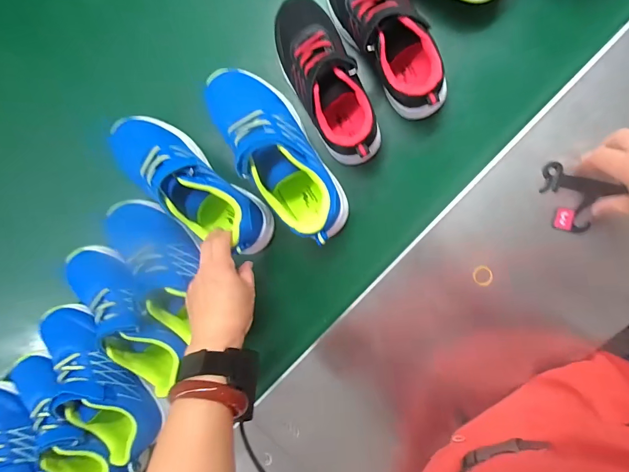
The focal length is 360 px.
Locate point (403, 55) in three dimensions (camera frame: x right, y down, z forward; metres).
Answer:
(0.107, -0.215, 0.427)

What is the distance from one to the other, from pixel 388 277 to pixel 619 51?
357 mm

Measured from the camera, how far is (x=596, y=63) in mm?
382

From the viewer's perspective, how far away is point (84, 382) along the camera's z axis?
49.3cm

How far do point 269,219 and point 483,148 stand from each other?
28.5cm

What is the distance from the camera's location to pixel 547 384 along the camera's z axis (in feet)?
1.300

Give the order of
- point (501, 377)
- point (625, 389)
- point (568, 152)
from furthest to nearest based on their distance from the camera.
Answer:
point (501, 377)
point (568, 152)
point (625, 389)

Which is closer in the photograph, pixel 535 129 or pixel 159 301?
pixel 535 129

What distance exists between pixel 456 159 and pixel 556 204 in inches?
4.93

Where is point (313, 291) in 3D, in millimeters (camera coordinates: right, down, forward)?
(-1, 76, 502)

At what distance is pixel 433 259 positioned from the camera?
448 mm

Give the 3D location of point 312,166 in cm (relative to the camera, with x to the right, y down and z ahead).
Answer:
(-0.2, -8.0, 42.1)

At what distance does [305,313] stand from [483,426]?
246 mm

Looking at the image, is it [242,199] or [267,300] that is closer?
[242,199]

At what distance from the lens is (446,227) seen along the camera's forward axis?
44.0 centimetres

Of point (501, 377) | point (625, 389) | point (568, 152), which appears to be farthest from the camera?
point (501, 377)

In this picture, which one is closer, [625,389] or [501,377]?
[625,389]

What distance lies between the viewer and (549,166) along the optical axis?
0.406m

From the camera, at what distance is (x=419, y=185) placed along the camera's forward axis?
1.534 feet

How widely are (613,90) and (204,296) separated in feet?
1.630

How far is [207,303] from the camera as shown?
377 mm

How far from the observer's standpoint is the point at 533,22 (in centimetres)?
41.3

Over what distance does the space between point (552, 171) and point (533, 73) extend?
0.387 ft
